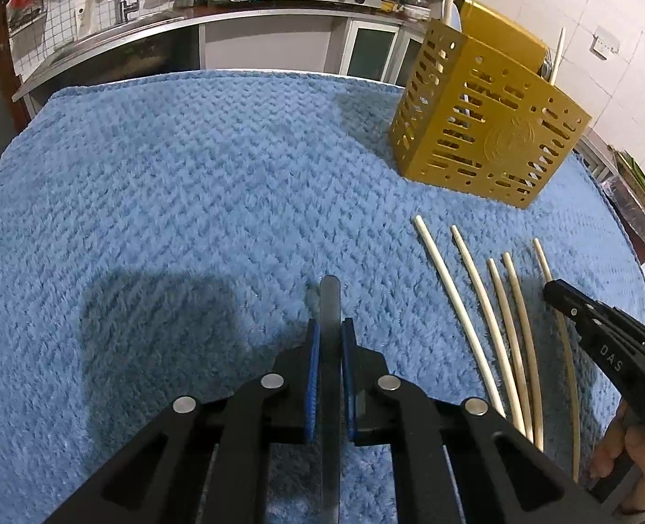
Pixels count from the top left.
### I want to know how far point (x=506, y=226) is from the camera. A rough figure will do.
22 centimeters

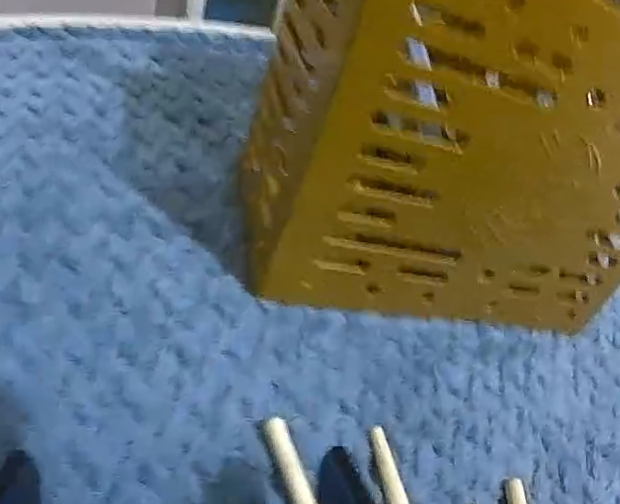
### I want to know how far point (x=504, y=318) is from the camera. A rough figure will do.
22 centimeters

